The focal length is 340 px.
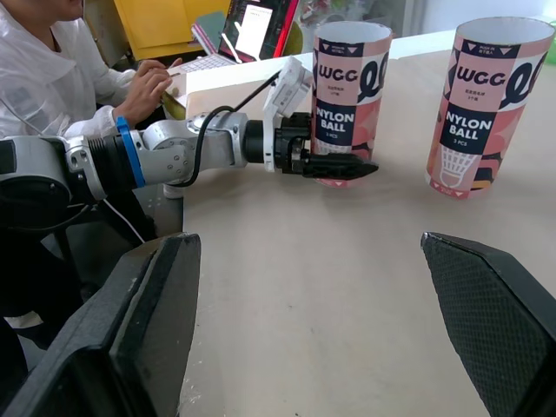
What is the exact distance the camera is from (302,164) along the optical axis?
35.6 cm

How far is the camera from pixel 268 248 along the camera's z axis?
324mm

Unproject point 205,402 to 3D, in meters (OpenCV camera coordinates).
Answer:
(-0.051, 0.132, 0.231)

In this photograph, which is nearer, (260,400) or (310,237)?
(260,400)

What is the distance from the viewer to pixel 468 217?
0.32 metres

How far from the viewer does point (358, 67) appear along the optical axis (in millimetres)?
294

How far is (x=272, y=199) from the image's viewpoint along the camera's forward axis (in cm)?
37.6

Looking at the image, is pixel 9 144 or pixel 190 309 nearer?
pixel 190 309

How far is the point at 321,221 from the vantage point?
341 mm

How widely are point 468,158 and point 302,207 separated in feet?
0.54

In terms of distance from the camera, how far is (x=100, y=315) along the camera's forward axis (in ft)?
0.19

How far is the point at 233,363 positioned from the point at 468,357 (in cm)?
20.1

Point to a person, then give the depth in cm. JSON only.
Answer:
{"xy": [52, 78], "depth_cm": 76.7}

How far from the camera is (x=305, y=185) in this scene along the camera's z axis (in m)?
0.39

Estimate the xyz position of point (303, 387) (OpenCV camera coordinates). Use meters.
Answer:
(0.016, 0.120, 0.229)

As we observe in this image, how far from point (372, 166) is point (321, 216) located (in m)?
0.07

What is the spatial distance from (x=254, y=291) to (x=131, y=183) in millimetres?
180

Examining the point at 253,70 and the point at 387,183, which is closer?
the point at 387,183
